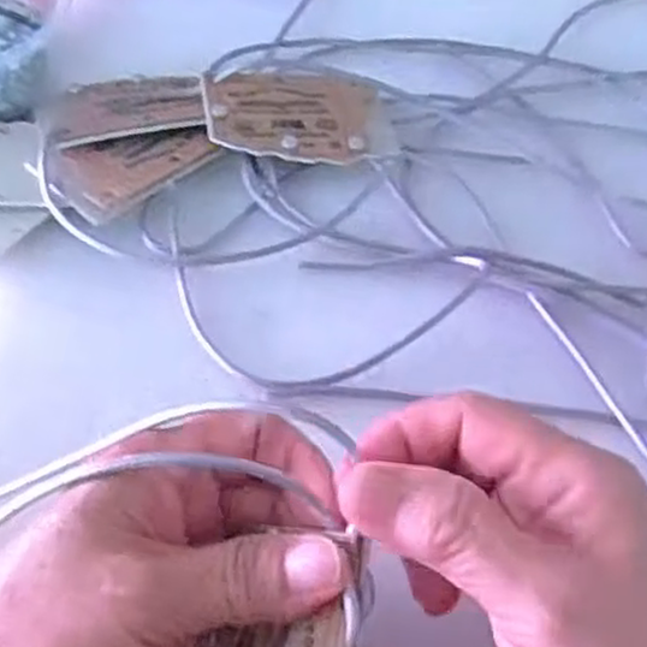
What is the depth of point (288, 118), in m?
0.407
